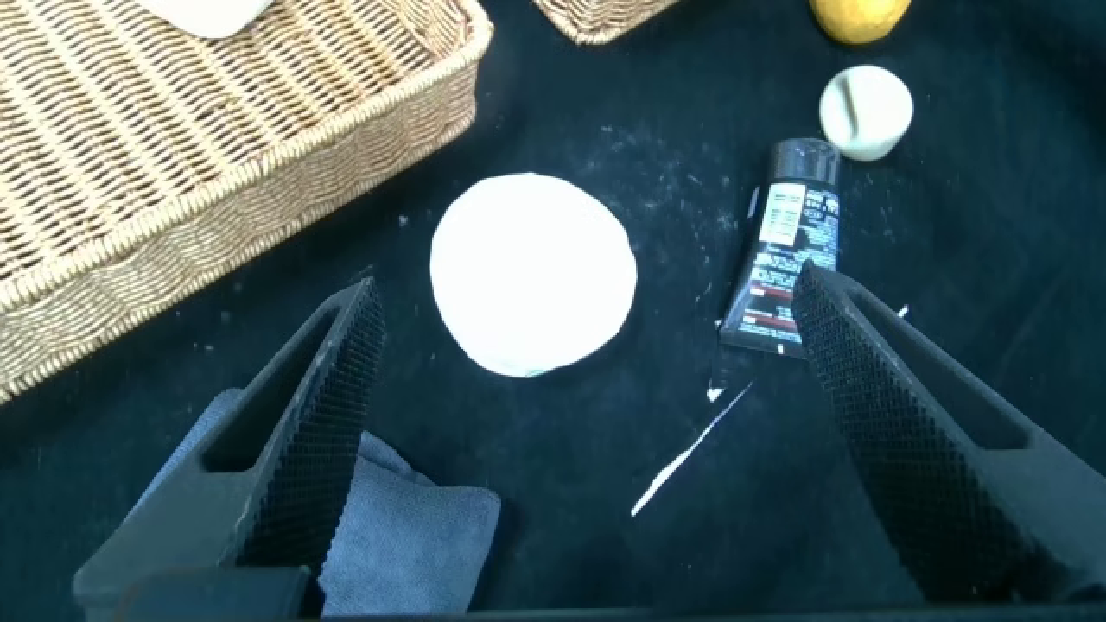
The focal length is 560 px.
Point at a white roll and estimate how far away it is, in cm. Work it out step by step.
Location: (531, 256)
Edges: (438, 301), (628, 238)
Span in pixels = √((628 - 438)² + (301 - 238)²) = 200 px
Physical span ≈ 10.4 cm
Depth = focal length × physical span / span in pixels = 560 × 10.4 / 200 = 29.1 cm
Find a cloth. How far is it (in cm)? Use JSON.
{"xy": [417, 527], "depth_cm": 22.2}
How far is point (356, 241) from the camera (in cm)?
30.2
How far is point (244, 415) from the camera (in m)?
0.078
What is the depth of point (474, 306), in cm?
26.7
